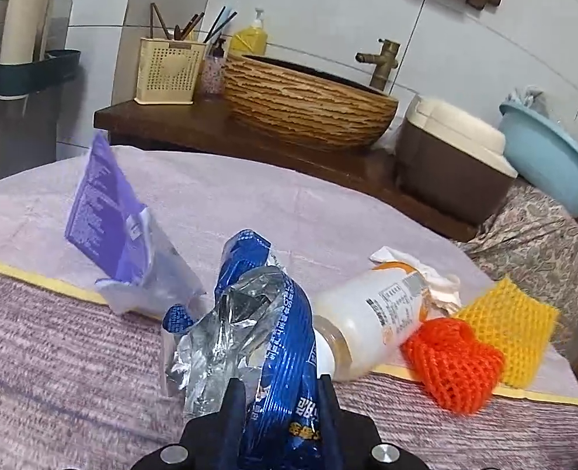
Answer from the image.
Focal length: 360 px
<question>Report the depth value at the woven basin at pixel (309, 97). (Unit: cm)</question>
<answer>61.2 cm</answer>
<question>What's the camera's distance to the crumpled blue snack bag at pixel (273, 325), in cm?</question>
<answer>13.0 cm</answer>
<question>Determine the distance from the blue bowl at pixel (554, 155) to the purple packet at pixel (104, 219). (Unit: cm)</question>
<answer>81.6 cm</answer>
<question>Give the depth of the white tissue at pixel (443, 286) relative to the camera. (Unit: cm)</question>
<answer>32.5 cm</answer>
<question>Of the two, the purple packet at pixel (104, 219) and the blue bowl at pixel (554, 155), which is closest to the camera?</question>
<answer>The purple packet</answer>
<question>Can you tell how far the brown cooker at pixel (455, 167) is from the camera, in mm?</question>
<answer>566 mm</answer>
